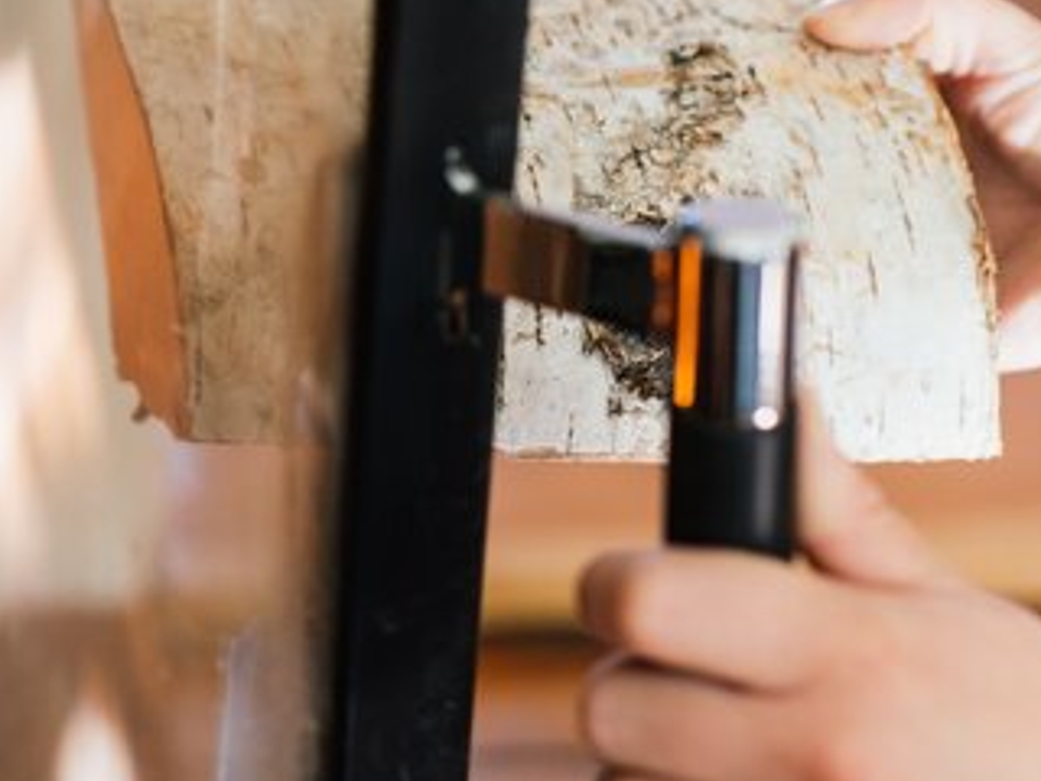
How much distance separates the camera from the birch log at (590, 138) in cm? Close to 129 cm.
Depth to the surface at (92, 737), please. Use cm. Looks like 128 cm.
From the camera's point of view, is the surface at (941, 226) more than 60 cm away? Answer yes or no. Yes.
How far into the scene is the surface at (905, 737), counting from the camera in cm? Roughly 112 cm.
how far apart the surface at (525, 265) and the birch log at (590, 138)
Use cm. Around 12 cm, point to point.
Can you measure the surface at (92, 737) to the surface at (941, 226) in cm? Looks like 26 cm.
